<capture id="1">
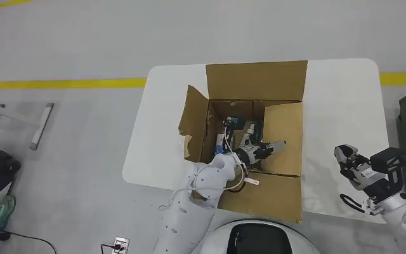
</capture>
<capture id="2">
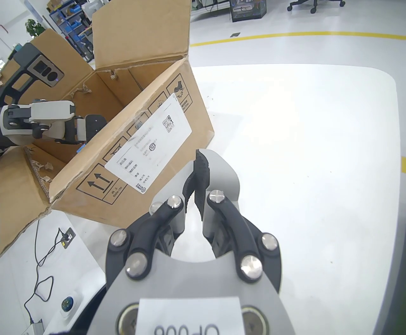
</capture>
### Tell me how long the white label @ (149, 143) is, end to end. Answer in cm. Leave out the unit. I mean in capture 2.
12.6

